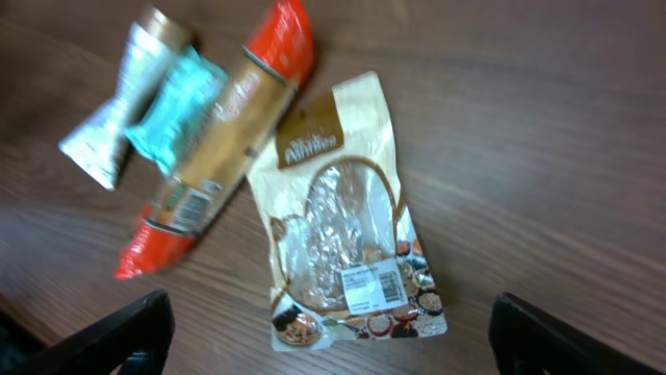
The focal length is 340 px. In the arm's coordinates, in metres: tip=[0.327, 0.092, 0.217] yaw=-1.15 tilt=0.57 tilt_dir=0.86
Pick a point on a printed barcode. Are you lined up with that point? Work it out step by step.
Printed barcode: pixel (387, 277)
Where the gripper would land: (393, 245)
Offset right in the picture ≈ -0.005 m
Offset up in the picture ≈ -0.026 m
Picture right, in the arm's axes = (cos(yaw), sin(yaw)) = (cos(-1.15), sin(-1.15)) = (0.408, -0.913)
Picture up, in the arm's axes = (-sin(yaw), cos(yaw)) = (0.913, 0.408)
Move = offset right · picture right + offset up · picture up = -0.005 · (0.408, -0.913) + (-0.026) · (0.913, 0.408) = (-0.026, -0.006) m
Goal = tip + move = (0.327, 0.092) + (-0.026, -0.006) = (0.301, 0.086) m
Distance to move = √((-0.026)² + (-0.006)²) = 0.027 m
Lined up (within 0.02 m)? 0.027 ≥ 0.02, so no
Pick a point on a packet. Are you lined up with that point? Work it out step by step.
Packet: pixel (355, 292)
Where the gripper would land: (393, 245)
Offset right in the picture ≈ -0.031 m
Offset up in the picture ≈ -0.039 m
Picture right, in the arm's axes = (cos(yaw), sin(yaw)) = (cos(-1.15), sin(-1.15)) = (0.408, -0.913)
Picture up, in the arm's axes = (-sin(yaw), cos(yaw)) = (0.913, 0.408)
Move = offset right · picture right + offset up · picture up = -0.031 · (0.408, -0.913) + (-0.039) · (0.913, 0.408) = (-0.048, 0.012) m
Goal = tip + move = (0.327, 0.092) + (-0.048, 0.012) = (0.279, 0.104) m
Distance to move = √((-0.048)² + 0.012²) = 0.049 m
Lined up (within 0.02 m)? 0.049 ≥ 0.02, so no
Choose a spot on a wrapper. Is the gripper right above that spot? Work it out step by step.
Wrapper: pixel (94, 145)
Where the gripper would land: (393, 245)
Offset right in the picture ≈ -0.348 m
Offset up in the picture ≈ 0.106 m
Picture right, in the arm's axes = (cos(yaw), sin(yaw)) = (cos(-1.15), sin(-1.15)) = (0.408, -0.913)
Picture up, in the arm's axes = (-sin(yaw), cos(yaw)) = (0.913, 0.408)
Move = offset right · picture right + offset up · picture up = -0.348 · (0.408, -0.913) + 0.106 · (0.913, 0.408) = (-0.045, 0.361) m
Goal = tip + move = (0.327, 0.092) + (-0.045, 0.361) = (0.282, 0.453) m
Distance to move = √((-0.045)² + 0.361²) = 0.364 m
Lined up (within 0.02 m)? 0.364 ≥ 0.02, so no
